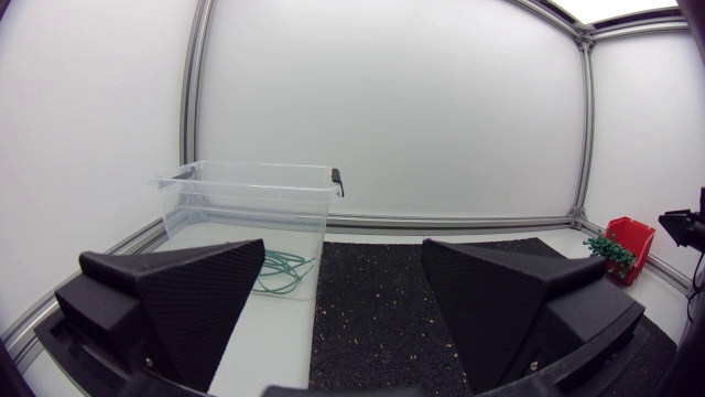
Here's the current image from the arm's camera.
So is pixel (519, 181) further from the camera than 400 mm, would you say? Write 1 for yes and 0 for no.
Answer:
1
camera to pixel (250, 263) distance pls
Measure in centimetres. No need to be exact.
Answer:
9
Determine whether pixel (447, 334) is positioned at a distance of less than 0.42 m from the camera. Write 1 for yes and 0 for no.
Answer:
1
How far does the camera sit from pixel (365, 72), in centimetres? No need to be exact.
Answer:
58
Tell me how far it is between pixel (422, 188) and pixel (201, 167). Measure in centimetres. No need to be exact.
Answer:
54
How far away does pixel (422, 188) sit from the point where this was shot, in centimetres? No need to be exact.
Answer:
64
